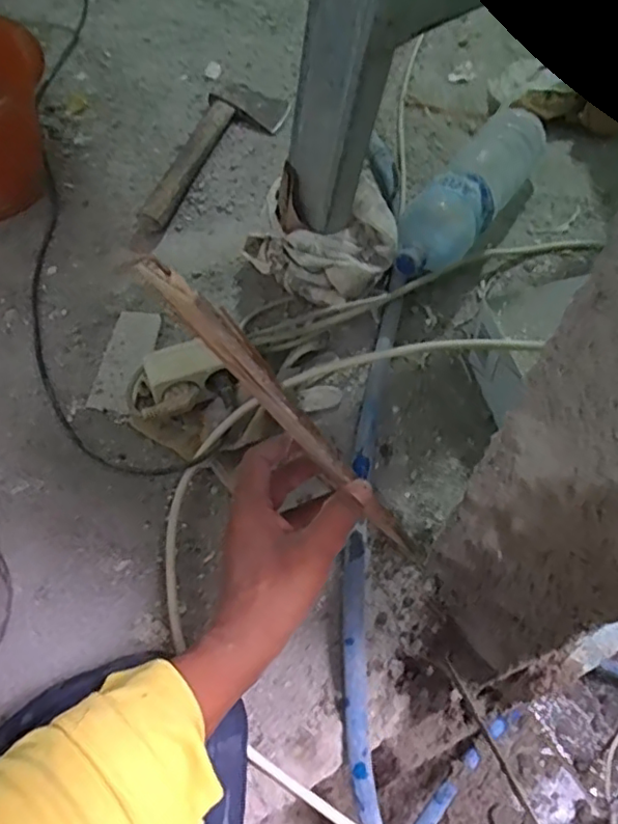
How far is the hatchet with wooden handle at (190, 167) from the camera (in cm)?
83.7
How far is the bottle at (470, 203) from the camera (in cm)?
72.5
